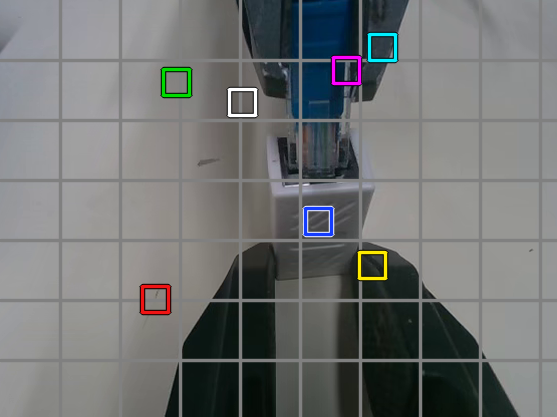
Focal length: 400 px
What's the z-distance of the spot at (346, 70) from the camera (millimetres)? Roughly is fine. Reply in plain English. About 69 millimetres.
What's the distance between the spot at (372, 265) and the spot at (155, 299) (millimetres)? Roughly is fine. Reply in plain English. Close to 53 millimetres.
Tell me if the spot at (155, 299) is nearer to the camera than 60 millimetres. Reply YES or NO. NO
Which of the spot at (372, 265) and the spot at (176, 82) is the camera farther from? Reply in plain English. I'd go with the spot at (176, 82).
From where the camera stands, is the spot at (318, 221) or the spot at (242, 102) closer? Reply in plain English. Looks like the spot at (318, 221).
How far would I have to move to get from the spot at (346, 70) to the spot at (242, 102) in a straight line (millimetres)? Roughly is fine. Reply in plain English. Roughly 82 millimetres.
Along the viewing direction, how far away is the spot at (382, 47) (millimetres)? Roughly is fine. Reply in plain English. 65 millimetres, roughly.
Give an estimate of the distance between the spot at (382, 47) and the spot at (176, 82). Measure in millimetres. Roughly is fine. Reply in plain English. Estimated: 108 millimetres.
